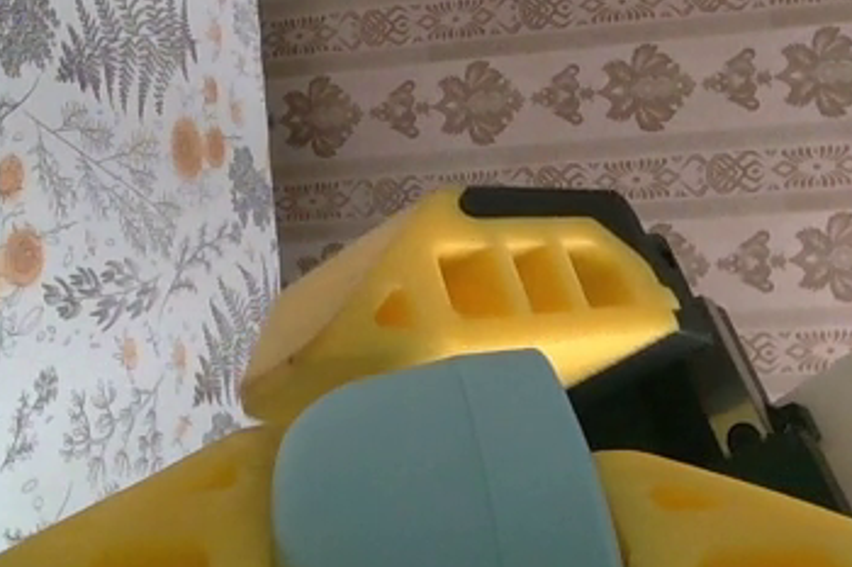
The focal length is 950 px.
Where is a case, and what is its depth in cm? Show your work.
Pixel: (436, 458)
Opposite edges: (277, 561), (614, 534)
Apparent size = √((614 − 277)² + (561 − 534)²) = 338 px
Physical size ≈ 2.6 cm
Depth = focal length × physical size ÷ apparent size = 950 × 2.6 ÷ 338 = 7.3 cm
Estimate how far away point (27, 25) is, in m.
0.464
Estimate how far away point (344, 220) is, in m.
0.800
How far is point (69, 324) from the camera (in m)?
0.479
